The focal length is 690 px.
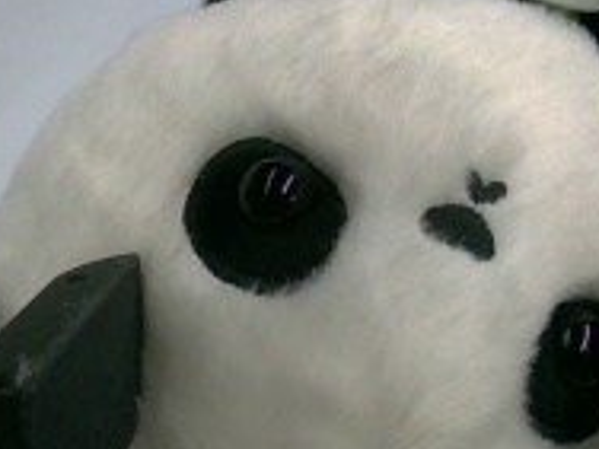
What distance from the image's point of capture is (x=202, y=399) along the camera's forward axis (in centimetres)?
8.4

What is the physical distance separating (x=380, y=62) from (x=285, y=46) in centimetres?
1.4

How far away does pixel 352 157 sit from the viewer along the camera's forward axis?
8.6 cm

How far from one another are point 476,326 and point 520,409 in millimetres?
12

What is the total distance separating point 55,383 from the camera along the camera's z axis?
0.219 feet

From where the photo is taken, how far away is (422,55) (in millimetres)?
96

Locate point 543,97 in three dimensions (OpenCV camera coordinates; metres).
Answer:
(0.034, -0.018, 0.095)

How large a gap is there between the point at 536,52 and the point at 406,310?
0.137 ft

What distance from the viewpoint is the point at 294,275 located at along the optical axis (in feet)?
0.271

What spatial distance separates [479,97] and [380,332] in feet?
0.114

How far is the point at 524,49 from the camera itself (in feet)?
0.320

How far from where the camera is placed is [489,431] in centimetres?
8.9

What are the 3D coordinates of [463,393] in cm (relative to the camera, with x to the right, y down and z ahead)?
(2.1, 2.2, 8.8)

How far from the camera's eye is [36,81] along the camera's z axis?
9.60 inches

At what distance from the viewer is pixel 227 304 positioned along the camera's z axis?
0.275 feet

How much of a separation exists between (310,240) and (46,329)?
31mm

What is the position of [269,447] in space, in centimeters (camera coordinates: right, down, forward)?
(-0.3, 2.6, 8.0)
